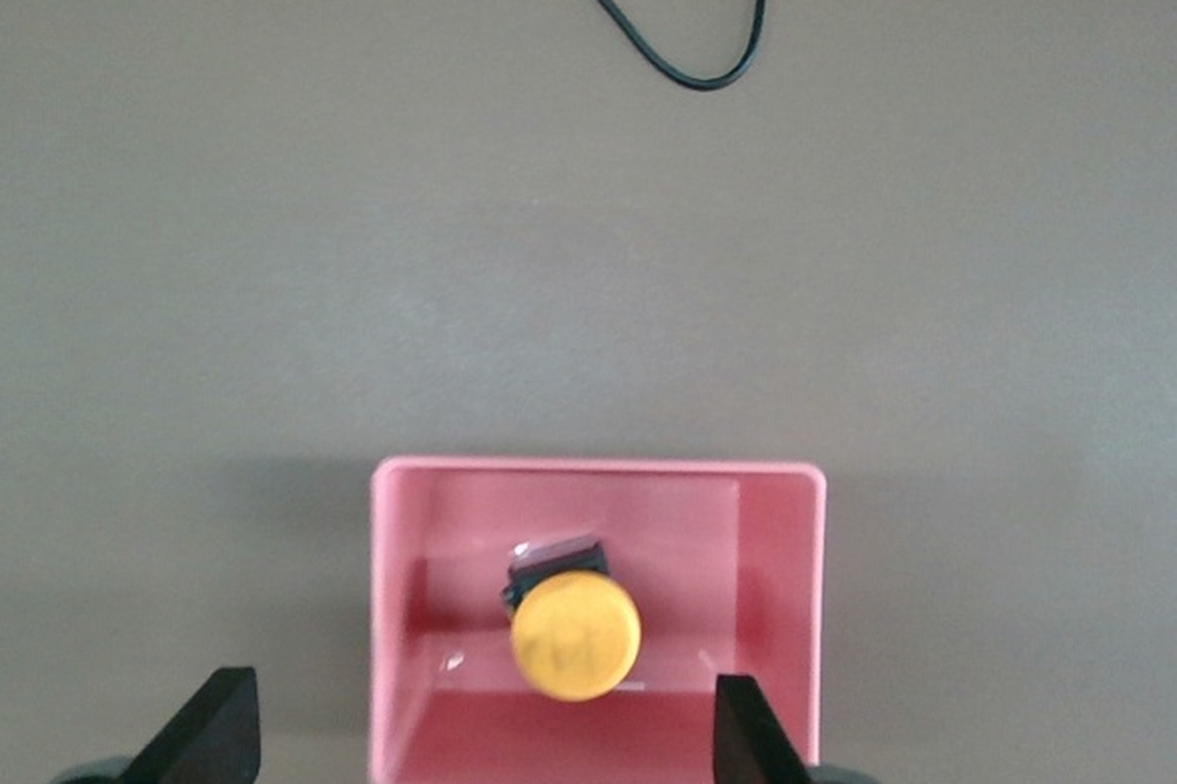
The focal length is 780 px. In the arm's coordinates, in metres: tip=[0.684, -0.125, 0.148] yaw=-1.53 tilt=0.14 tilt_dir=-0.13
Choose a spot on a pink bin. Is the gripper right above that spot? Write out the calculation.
Pink bin: pixel (714, 546)
Going straight down, the gripper lands at: (503, 588)
Error right in the image ≈ 0.085 m
Error up in the image ≈ 0.007 m
Image right, in the arm's axes = (cos(yaw), sin(yaw)) = (cos(-1.53), sin(-1.53)) = (0.041, -0.999)
Image up, in the arm's axes = (-sin(yaw), cos(yaw)) = (0.999, 0.041)
Move = error right · image right + error up · image up = 0.085 · (0.041, -0.999) + 0.007 · (0.999, 0.041) = (0.010, -0.085) m
Goal = tip + move = (0.684, -0.125) + (0.010, -0.085) = (0.694, -0.210) m
Distance to move = √(0.010² + (-0.085)²) = 0.086 m
Lined up (within 0.02 m)? 0.086 ≥ 0.02, so no
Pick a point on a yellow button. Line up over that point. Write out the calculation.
Yellow button: pixel (576, 626)
Going straight down, the gripper lands at: (503, 588)
Error right in the image ≈ 0.023 m
Error up in the image ≈ -0.004 m
Image right, in the arm's axes = (cos(yaw), sin(yaw)) = (cos(-1.53), sin(-1.53)) = (0.041, -0.999)
Image up, in the arm's axes = (-sin(yaw), cos(yaw)) = (0.999, 0.041)
Move = error right · image right + error up · image up = 0.023 · (0.041, -0.999) + (-0.004) · (0.999, 0.041) = (-0.003, -0.023) m
Goal = tip + move = (0.684, -0.125) + (-0.003, -0.023) = (0.681, -0.148) m
Distance to move = √((-0.003)² + (-0.023)²) = 0.023 m
Lined up to begin with (within 0.02 m)? 0.023 ≥ 0.02, so no
